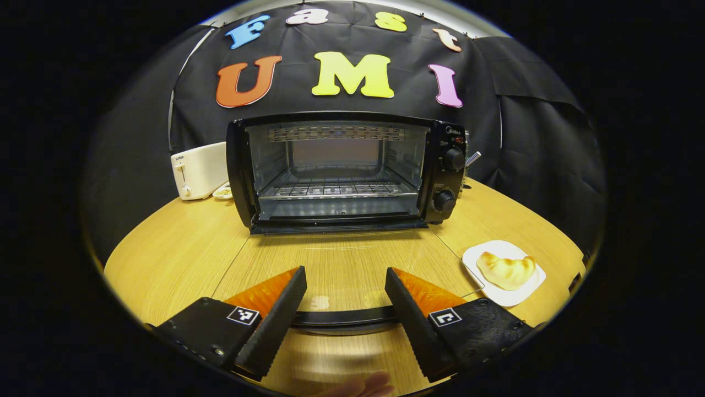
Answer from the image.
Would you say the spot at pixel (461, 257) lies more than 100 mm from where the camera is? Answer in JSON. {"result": true}
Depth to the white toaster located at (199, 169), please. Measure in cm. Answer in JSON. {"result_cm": 31.6}
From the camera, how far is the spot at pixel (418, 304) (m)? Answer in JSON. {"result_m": 0.083}
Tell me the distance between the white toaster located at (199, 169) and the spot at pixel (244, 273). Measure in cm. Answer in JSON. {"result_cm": 35.0}
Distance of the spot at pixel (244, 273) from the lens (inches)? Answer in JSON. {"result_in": 6.5}
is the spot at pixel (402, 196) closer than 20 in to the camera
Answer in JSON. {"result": true}
